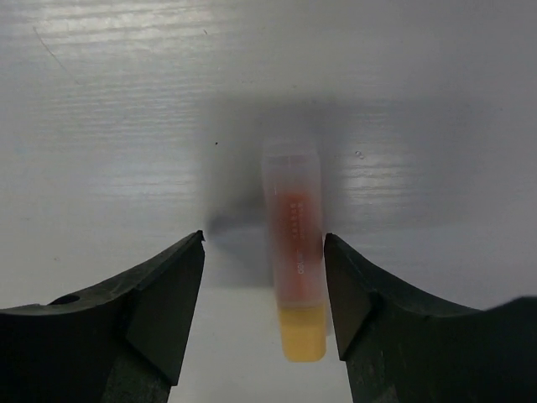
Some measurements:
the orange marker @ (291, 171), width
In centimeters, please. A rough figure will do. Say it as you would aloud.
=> two centimetres
